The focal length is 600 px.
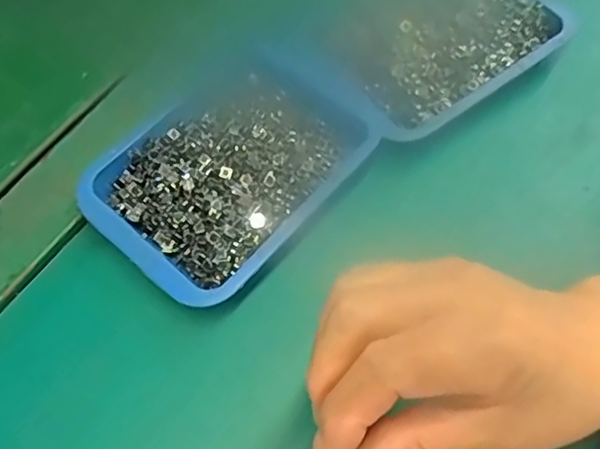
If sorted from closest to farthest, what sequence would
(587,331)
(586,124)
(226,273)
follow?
(587,331) → (226,273) → (586,124)

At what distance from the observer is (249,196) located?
13.71 inches

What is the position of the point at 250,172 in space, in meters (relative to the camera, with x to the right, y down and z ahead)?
(-0.029, -0.030, 0.353)

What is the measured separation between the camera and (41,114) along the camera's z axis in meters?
0.40

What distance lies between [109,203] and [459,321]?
0.755ft

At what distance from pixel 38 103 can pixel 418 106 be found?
251 mm

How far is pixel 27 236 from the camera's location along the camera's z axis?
34.8 centimetres

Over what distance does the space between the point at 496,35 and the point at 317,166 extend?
138 millimetres

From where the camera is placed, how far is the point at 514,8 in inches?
14.95

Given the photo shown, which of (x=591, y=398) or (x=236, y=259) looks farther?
(x=236, y=259)

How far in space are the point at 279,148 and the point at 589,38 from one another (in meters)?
0.22

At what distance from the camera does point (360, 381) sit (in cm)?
19.0

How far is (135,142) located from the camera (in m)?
0.36

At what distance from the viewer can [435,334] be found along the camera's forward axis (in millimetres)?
190

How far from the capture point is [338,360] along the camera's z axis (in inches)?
7.87

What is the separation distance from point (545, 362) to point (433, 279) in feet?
0.15

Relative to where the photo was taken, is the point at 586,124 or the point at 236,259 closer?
the point at 236,259

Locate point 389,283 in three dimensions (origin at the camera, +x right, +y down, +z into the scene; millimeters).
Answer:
(31, 21, 210)

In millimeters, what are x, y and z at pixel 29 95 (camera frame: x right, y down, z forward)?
(-183, -88, 408)

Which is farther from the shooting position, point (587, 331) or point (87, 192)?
point (87, 192)

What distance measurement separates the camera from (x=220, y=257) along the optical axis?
33.6 centimetres

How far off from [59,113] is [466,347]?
0.32 metres

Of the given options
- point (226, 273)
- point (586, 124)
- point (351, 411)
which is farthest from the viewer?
point (586, 124)
